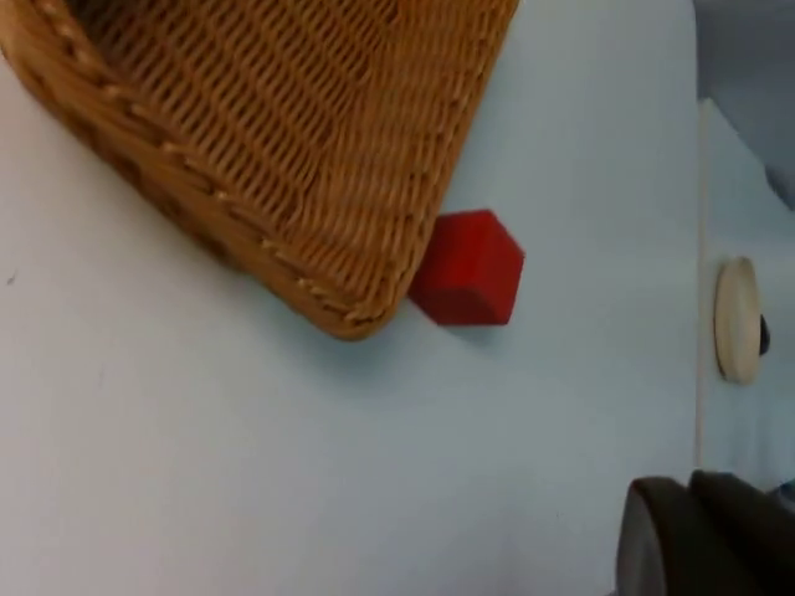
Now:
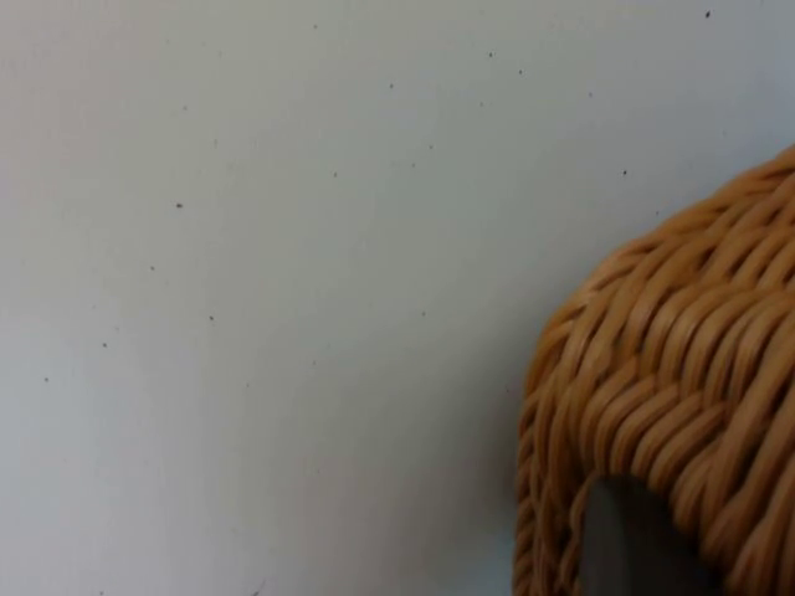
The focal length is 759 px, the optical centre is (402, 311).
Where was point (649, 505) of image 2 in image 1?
on the gripper
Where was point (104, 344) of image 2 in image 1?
out of view
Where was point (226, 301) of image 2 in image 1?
out of view
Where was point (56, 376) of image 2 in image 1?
out of view
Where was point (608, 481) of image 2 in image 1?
on the gripper
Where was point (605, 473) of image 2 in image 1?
on the gripper
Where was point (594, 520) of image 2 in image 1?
on the gripper
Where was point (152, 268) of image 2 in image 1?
out of view
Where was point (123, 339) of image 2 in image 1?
out of view
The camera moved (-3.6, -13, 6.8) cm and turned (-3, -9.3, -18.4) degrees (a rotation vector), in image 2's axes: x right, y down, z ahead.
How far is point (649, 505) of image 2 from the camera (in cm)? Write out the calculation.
Same point in image 1: it moves with the camera, so can't triangulate
Depth: about 10.1 cm
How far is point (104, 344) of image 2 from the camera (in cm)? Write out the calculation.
Same point in image 1: out of view, so can't triangulate
Depth: about 15.9 cm
